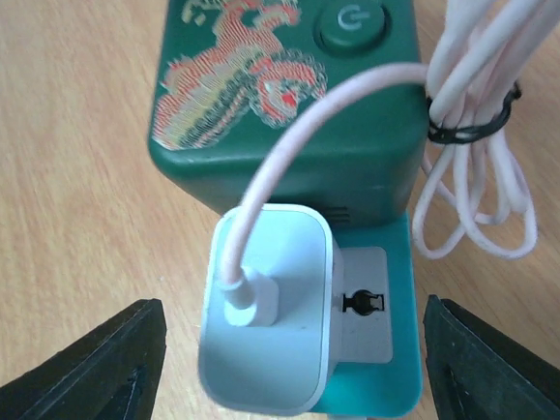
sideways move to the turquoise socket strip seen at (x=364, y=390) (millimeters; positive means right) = +20
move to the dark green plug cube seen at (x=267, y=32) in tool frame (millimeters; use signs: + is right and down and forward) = -6, -66, +13
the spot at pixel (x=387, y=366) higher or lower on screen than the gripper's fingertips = lower
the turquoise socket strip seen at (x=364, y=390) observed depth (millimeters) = 107
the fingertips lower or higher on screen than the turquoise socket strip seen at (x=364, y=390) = higher
